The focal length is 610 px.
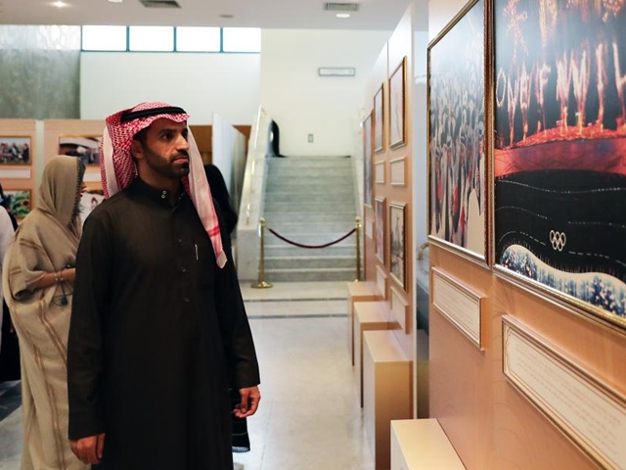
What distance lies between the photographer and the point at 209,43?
19557 millimetres

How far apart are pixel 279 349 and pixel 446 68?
14.8ft

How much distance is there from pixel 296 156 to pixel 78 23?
9707 mm

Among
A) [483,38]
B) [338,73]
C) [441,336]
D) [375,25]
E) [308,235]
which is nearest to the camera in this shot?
[483,38]

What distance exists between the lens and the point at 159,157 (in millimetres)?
2098

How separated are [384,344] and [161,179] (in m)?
2.42

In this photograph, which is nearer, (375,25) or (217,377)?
(217,377)

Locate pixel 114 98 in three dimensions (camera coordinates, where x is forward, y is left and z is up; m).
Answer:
(19.27, 6.31, 4.34)

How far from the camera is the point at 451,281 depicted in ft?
8.55

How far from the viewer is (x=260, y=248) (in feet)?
36.3

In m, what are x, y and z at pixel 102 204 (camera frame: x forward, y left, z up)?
(2.09, 0.73, 0.11)

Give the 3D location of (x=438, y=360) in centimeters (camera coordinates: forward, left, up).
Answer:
(300, -62, -62)

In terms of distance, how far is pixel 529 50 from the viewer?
169 centimetres

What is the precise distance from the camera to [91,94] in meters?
19.2

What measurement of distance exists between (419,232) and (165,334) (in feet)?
27.8

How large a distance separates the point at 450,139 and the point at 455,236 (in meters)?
0.42

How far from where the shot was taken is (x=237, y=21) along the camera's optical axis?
29.1 feet

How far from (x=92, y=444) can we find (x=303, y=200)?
12.7 m

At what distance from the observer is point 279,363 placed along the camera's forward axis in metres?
6.11

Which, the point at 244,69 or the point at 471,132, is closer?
the point at 471,132

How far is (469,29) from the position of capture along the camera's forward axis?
230cm

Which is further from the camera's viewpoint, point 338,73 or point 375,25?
point 338,73

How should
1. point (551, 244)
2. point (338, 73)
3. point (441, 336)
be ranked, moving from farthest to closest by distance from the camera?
point (338, 73) → point (441, 336) → point (551, 244)
